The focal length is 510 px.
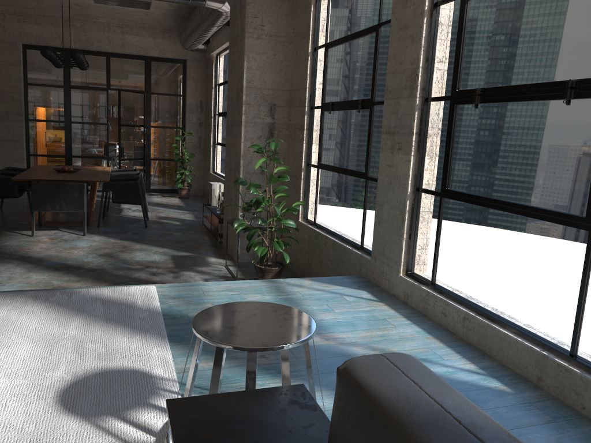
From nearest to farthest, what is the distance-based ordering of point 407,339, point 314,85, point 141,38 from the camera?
point 407,339 → point 314,85 → point 141,38

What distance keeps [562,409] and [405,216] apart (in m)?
1.69

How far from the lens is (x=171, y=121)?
1205cm

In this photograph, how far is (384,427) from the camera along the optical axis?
912 mm

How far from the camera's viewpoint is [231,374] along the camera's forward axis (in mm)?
2466

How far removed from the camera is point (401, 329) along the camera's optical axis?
3.17 meters

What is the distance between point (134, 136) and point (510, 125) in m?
10.2

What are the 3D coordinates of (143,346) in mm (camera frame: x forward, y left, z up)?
(2700, 802, -659)

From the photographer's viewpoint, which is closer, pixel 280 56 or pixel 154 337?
pixel 154 337

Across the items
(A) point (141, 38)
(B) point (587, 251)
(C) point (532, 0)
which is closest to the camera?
(B) point (587, 251)

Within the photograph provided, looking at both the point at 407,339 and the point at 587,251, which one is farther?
the point at 407,339

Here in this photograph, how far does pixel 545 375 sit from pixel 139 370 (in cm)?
196

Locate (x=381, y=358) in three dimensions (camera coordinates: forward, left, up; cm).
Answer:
(112, -19, -30)

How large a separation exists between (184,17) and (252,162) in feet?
19.1

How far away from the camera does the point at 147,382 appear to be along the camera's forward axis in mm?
2325

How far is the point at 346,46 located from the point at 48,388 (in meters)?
3.81

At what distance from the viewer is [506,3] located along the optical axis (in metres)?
2.82

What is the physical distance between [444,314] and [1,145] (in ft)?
34.8

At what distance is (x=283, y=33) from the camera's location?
5.98 m

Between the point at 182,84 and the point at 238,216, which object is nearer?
the point at 238,216

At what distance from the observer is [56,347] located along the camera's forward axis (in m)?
2.63

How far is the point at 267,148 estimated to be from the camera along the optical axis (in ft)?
20.2

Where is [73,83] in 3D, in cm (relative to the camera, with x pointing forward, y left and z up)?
(1123, 488, 302)
